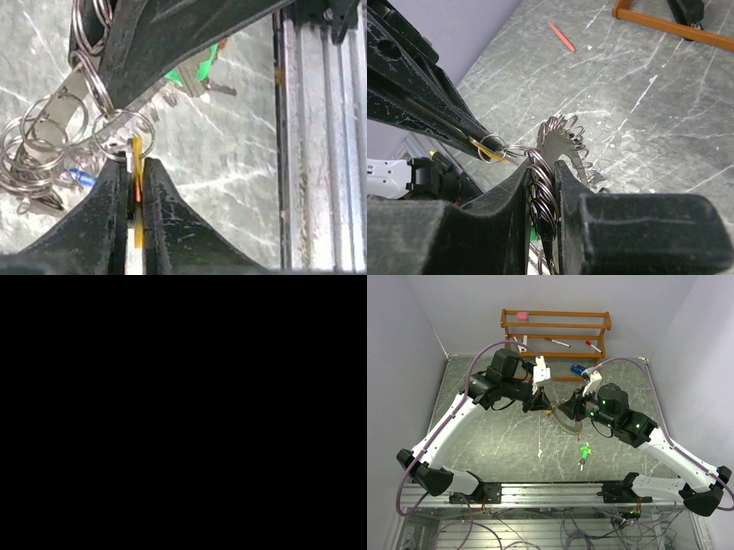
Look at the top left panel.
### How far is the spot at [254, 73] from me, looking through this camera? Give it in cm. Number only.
51.8

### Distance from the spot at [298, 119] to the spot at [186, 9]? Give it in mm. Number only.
382

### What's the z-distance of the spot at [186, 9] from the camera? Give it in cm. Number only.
15.2

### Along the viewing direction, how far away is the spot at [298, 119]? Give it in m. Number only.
0.515

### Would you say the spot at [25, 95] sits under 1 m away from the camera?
yes

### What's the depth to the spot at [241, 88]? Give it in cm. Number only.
51.2

